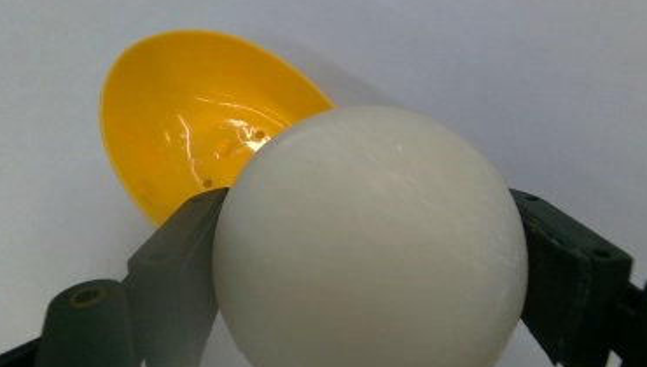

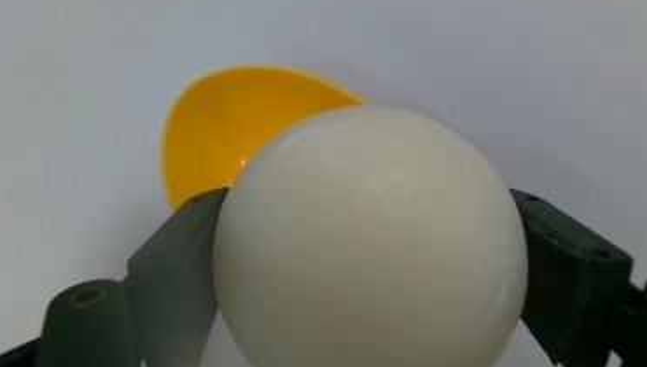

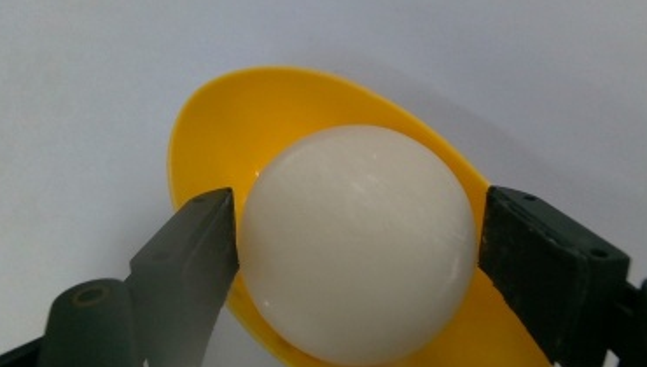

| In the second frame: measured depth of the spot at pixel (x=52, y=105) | 8.5 inches |
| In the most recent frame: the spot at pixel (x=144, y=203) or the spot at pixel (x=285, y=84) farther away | the spot at pixel (x=144, y=203) |
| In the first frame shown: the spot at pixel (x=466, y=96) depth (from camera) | 7.7 inches |
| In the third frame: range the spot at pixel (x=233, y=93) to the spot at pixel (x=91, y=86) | 4.9 inches |
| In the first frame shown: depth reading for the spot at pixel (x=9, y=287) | 7.7 inches |
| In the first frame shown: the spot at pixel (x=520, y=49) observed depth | 7.8 inches |
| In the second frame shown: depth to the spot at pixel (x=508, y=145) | 7.0 inches |
